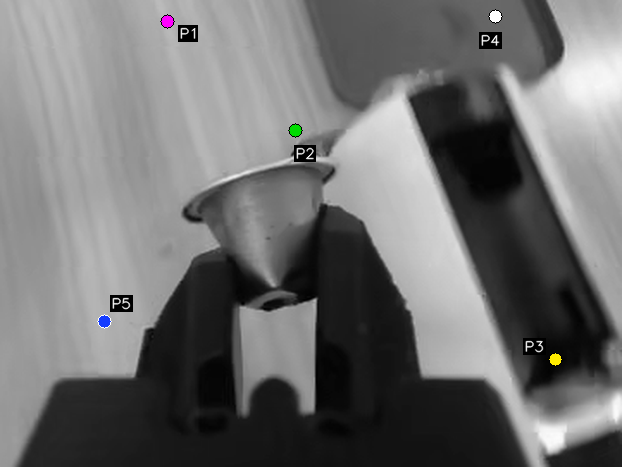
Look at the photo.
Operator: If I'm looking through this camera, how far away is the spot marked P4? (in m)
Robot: 0.532 m.
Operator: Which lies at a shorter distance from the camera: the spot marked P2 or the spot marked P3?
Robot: The spot marked P3.
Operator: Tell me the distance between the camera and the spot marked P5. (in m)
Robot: 0.394 m.
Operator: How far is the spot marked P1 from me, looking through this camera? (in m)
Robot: 0.481 m.
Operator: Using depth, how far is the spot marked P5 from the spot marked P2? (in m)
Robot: 0.233 m.
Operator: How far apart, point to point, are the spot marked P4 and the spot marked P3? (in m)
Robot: 0.424 m.
